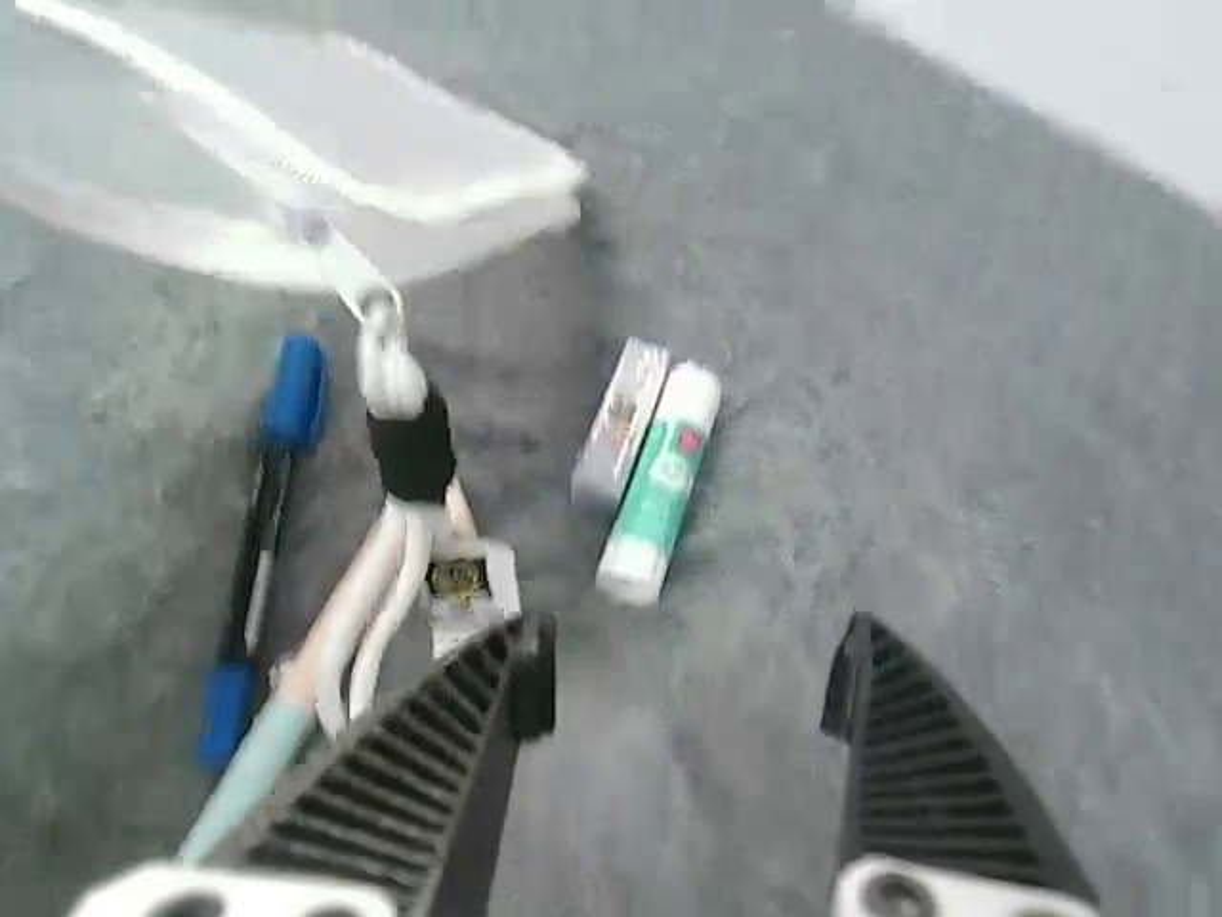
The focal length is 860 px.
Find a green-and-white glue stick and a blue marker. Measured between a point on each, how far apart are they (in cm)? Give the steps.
Green-and-white glue stick: at (646, 526), depth: about 26.9 cm
Blue marker: at (291, 428), depth: about 27.7 cm
Gap across the image: about 11.8 cm
Depth gap = 27.7 - 26.9 = 0.8 cm
Distance = sqrt(gap across the image^2 + depth gap^2) = sqrt(11.8^2 + 0.8^2) = 11.8 cm
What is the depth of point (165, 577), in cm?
25.7
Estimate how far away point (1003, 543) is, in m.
0.299
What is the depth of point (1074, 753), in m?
0.265
